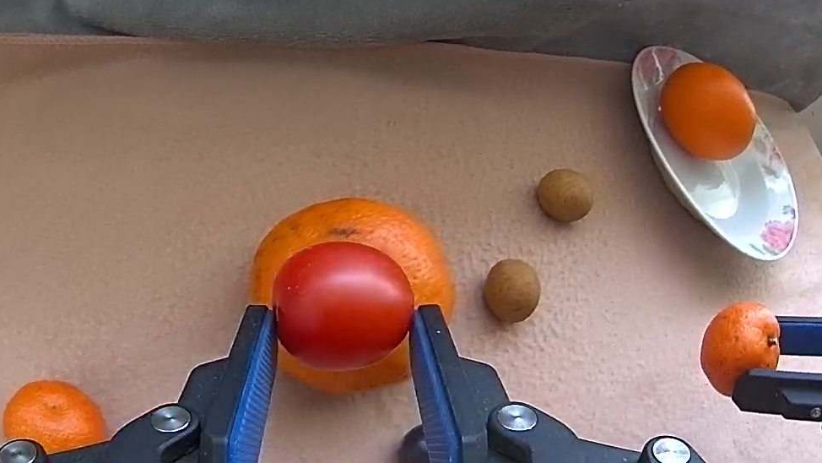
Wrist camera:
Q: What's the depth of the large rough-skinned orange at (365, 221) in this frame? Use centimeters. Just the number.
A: 17.2
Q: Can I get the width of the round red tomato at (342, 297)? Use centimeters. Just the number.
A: 3.1
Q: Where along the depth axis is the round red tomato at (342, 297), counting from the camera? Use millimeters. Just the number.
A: 108
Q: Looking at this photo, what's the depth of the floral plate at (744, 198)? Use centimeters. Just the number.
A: 29.9
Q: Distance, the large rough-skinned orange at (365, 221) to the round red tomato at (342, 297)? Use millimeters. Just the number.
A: 66
